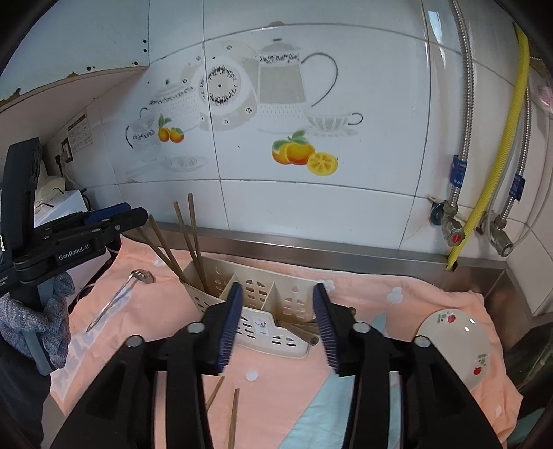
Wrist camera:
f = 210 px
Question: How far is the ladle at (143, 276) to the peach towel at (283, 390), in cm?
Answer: 39.9 cm

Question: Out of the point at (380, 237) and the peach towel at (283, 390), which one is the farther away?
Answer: the point at (380, 237)

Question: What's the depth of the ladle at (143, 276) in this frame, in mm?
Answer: 436 mm

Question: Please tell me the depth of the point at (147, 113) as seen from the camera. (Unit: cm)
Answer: 30.3 cm

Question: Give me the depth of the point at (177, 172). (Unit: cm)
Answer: 37.1 cm

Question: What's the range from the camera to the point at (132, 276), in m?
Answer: 0.429 m

